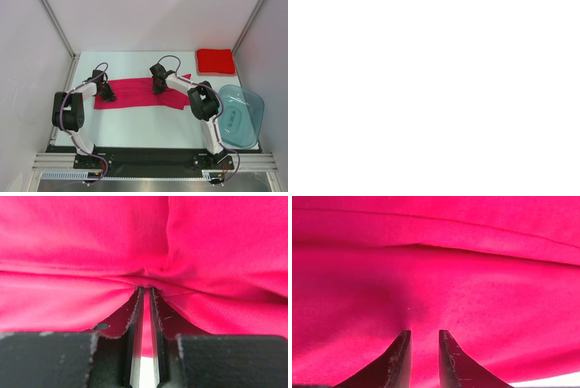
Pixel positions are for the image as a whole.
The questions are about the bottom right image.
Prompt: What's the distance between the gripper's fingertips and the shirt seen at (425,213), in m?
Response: 0.062

